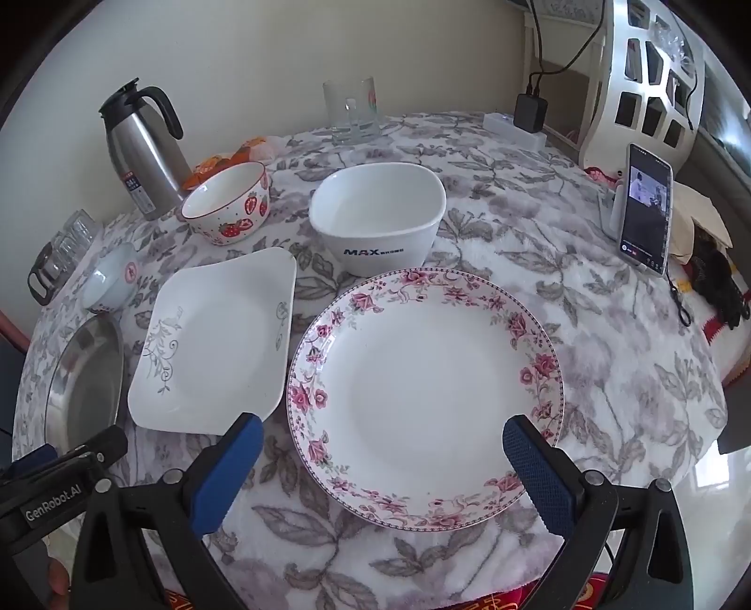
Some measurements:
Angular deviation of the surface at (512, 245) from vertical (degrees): 90
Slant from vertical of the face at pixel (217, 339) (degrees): 90
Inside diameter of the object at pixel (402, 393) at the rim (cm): 17.0
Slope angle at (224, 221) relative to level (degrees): 78
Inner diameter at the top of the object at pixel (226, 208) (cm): 10.5
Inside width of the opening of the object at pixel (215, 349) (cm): 17.4
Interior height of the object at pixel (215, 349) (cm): 2.3
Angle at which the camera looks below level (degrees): 55
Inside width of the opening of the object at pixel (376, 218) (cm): 10.5
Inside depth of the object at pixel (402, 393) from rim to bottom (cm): 2.5
